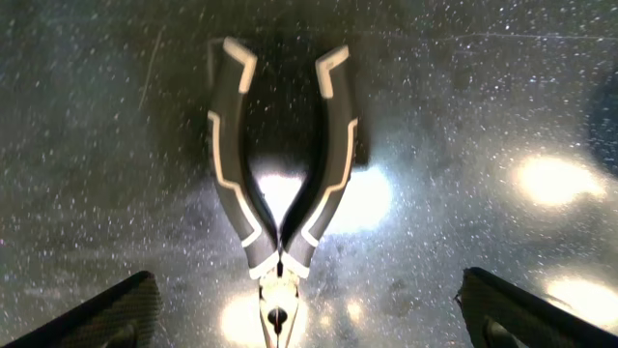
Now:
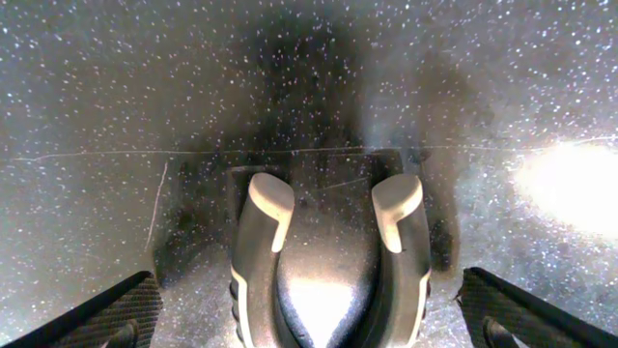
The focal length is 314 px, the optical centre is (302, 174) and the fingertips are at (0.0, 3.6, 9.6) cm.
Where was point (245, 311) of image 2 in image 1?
[218, 146]
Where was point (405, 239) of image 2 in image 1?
[335, 88]
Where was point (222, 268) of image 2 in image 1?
[200, 128]
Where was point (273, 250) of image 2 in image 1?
[240, 91]
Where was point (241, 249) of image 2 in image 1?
[216, 94]
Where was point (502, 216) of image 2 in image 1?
[414, 93]
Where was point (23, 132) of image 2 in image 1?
out of view
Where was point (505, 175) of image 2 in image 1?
[414, 59]
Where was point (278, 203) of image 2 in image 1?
[245, 52]
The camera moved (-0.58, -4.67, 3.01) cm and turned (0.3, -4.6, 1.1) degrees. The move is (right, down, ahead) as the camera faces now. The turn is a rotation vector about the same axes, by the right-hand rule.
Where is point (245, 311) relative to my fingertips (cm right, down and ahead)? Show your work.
In image 1: (218, 146)
Lens distortion: small
Without the rotation = (218, 146) rotated by (-0.3, 4.6, -1.1) degrees = (244, 149)
Parallax in y = 149 - 311 = -162 px
Pixels from centre = 149 - 174 = -25 px
Depth = (focal length × move down - pixels from centre × move ahead) / parallax = (314 × (-4.67) - (-25) × 3.01) / (-162) = (-1466.38 - (-75.25)) / (-162) = -1391.13 / (-162) = 8.6 cm
Right of the camera = (x - centre x) × depth / focal length = (245 - 302) × 8.6 / 314 = -1.6 cm
Down from the camera = (y - centre y) × depth / focal length = (311 - 174) × 8.6 / 314 = 3.8 cm
Offset = (right, down, depth) - fingertips = (-1.6, 3.8, 8.6) - (0.0, 3.6, 9.6) = (-1.6, 0.2, -1.0) cm
Would the fingertips close on that exact spot? yes
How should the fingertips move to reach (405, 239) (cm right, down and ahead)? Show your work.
In image 1: (335, 88)
Lens distortion: small
Without the rotation = (335, 88) rotated by (-0.3, 4.6, -1.1) degrees = (359, 88)
Parallax in y = 88 - 239 = -151 px
Pixels from centre = 88 - 174 = -86 px
Depth = (focal length × move down - pixels from centre × move ahead) / parallax = (314 × (-4.67) - (-86) × 3.01) / (-151) = (-1466.38 - (-258.86)) / (-151) = -1207.52 / (-151) = 8.0 cm
Right of the camera = (x - centre x) × depth / focal length = (405 - 302) × 8.0 / 314 = 2.6 cm
Down from the camera = (y - centre y) × depth / focal length = (239 - 174) × 8.0 / 314 = 1.7 cm
Offset = (right, down, depth) - fingertips = (2.6, 1.7, 8.0) - (0.0, 3.6, 9.6) = (2.6, -1.9, -1.6) cm
Would the fingertips close on that exact spot? no
